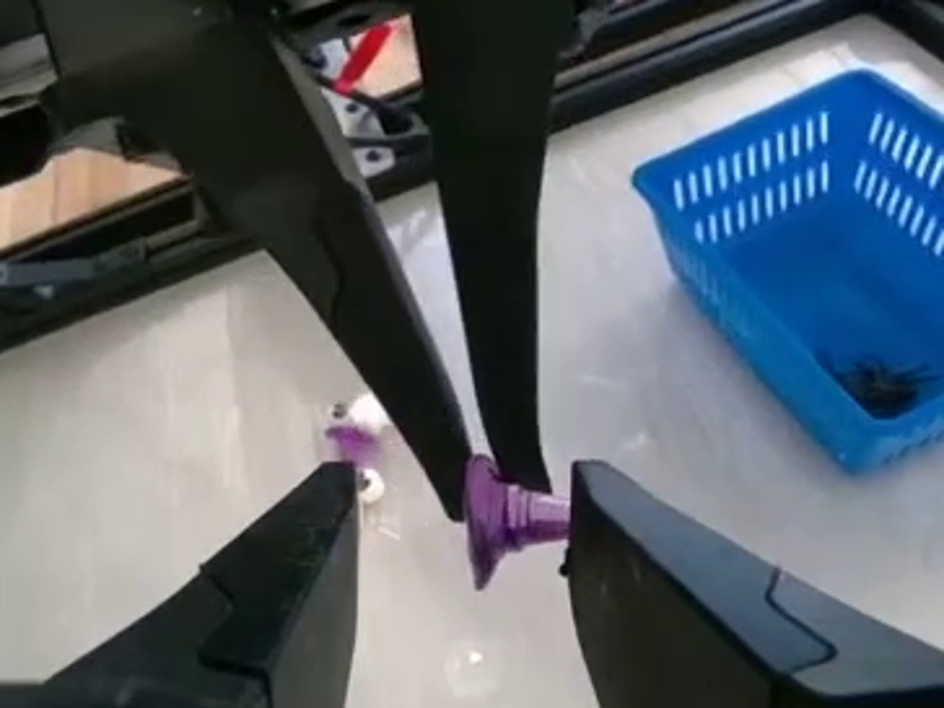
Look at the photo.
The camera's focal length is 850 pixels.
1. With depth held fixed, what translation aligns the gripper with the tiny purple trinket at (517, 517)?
Right 0.007 metres; down 0.009 metres
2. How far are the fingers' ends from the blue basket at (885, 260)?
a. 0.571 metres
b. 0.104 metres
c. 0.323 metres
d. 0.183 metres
c
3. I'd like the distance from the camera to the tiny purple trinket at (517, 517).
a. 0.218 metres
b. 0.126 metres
b
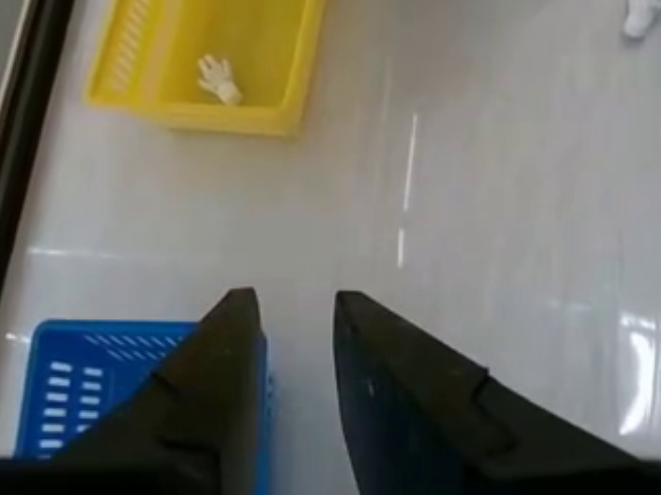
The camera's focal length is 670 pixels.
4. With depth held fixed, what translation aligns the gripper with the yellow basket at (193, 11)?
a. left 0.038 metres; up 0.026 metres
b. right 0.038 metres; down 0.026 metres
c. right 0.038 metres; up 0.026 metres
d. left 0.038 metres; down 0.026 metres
a
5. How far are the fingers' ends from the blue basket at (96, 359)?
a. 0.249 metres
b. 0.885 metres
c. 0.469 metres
a
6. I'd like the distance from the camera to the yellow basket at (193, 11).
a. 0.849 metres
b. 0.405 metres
b
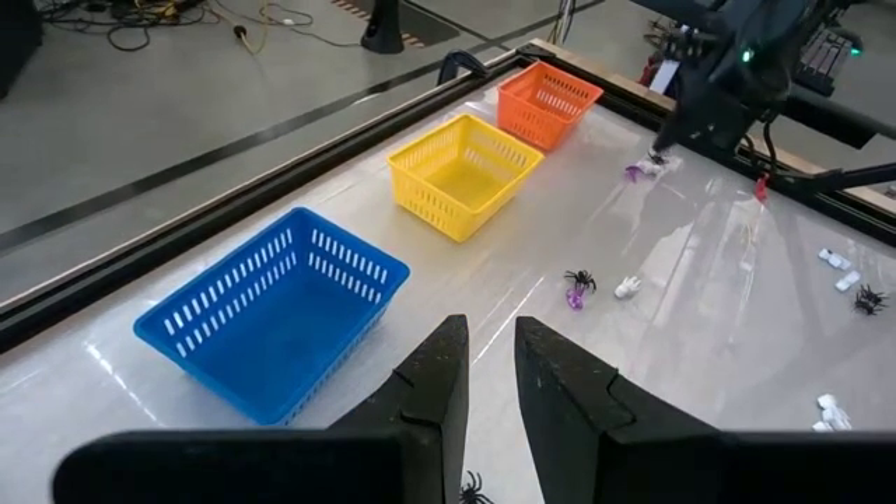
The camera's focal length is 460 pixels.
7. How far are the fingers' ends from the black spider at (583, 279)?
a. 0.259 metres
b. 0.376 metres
b
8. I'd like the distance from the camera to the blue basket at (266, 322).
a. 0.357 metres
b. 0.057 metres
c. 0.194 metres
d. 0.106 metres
a
